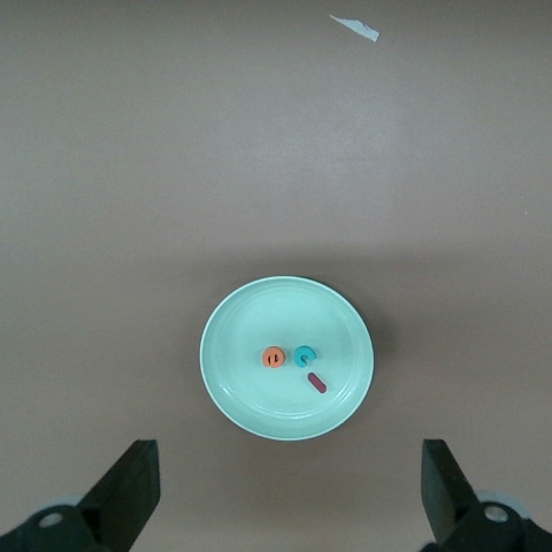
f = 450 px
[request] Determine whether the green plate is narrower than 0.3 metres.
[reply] yep
